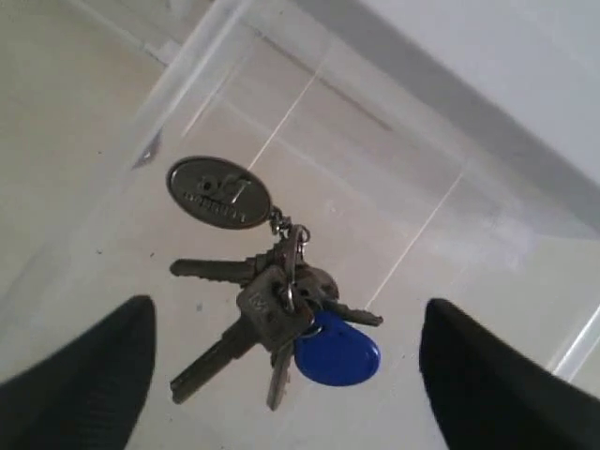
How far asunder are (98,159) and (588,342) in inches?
15.79

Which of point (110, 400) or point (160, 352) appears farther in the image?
point (160, 352)

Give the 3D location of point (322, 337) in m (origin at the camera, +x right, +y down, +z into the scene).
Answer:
(0.009, 0.050, 0.175)

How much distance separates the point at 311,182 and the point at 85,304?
167 mm

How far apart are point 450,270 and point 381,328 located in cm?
7.0

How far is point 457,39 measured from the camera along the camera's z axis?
0.319ft

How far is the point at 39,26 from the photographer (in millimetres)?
289

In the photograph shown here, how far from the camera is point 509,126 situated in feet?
0.335

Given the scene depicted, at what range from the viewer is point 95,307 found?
0.964 ft

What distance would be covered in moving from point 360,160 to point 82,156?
0.589 ft

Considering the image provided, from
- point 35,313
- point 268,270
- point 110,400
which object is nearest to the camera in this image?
point 110,400

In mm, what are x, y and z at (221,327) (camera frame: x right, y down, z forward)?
(-52, 83, 313)

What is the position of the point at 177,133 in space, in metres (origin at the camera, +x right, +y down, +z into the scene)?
(-0.080, -0.048, 0.308)

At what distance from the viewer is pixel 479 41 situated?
99 mm

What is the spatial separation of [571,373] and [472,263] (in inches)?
5.00

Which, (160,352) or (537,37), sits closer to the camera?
(537,37)

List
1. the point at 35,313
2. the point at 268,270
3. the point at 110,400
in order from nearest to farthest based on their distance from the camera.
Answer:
1. the point at 110,400
2. the point at 268,270
3. the point at 35,313

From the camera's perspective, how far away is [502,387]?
0.261ft

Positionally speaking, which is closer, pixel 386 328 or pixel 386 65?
pixel 386 65

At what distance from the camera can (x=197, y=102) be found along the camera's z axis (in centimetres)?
31.1

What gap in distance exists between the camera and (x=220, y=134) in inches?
12.39

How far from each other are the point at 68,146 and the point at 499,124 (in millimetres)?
267

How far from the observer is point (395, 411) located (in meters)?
0.342
